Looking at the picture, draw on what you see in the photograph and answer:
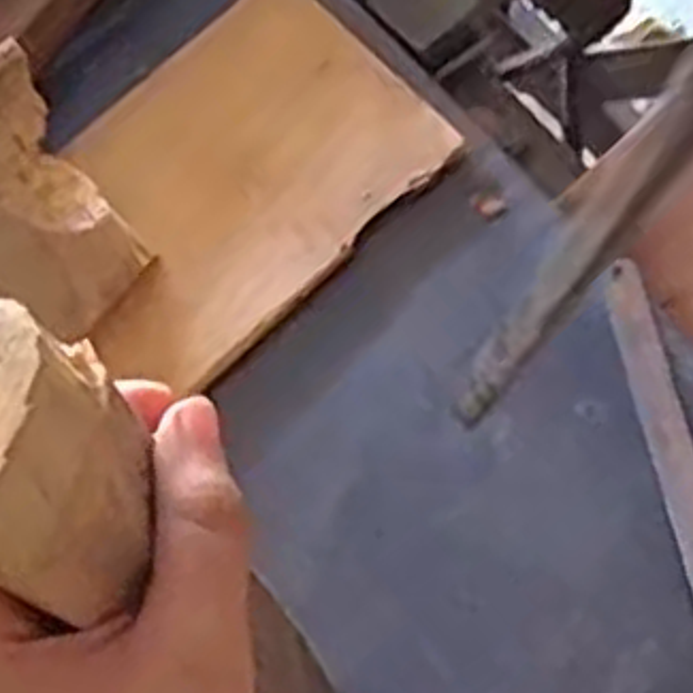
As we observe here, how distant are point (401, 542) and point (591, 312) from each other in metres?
0.15

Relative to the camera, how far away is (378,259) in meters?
0.65

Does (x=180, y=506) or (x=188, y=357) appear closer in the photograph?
(x=180, y=506)

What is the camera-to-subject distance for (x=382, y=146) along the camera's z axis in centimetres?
66.0

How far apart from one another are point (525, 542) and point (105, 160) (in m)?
0.28

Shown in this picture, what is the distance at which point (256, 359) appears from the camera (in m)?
0.63

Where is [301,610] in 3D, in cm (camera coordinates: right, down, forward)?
(-2.0, 11.8, 58.3)

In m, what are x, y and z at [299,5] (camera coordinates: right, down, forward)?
(-0.024, -0.174, 0.694)

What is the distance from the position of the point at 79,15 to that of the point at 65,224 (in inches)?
5.48

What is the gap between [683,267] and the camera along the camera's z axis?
2.229ft

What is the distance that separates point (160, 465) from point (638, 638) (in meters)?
0.36

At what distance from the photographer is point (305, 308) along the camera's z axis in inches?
25.27

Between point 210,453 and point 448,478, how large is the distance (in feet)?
1.09

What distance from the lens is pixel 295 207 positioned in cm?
65.3

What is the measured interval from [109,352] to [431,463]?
16.0cm

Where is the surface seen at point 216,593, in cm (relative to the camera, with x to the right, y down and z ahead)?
(-2.7, 5.2, 27.4)

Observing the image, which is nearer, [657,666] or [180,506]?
[180,506]

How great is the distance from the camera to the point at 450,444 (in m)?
0.61

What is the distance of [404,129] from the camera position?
26.00 inches

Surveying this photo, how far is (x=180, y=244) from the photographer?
25.37 inches
